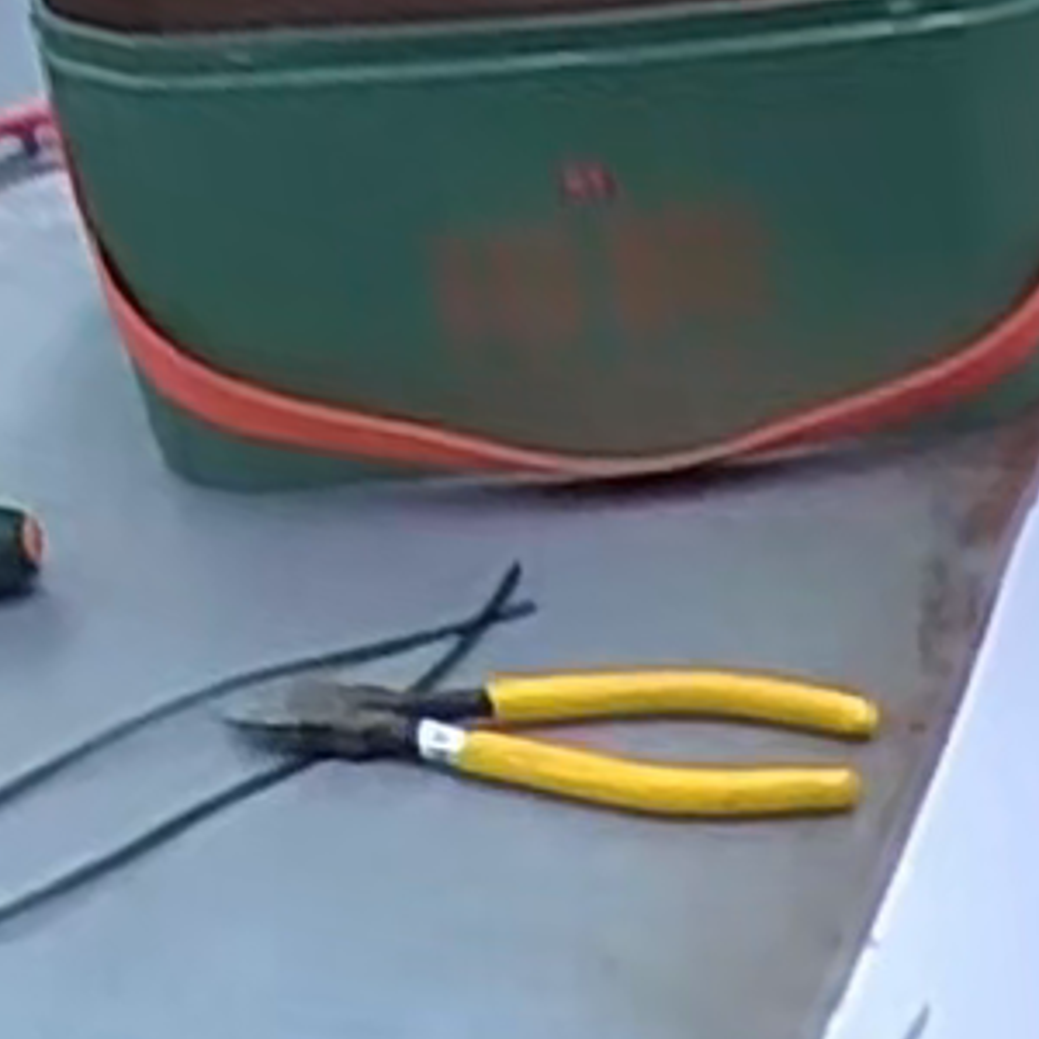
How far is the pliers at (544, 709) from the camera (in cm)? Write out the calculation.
Edge pixels: (234, 725), (882, 725)
Real span across the line of sight ≈ 16.7 cm
Span in pixels = 882 - 234 = 648 px
Focal length ≈ 2350 px
Depth = focal length × real span / span in pixels = 2350 × 16.7 / 648 = 60.6 cm
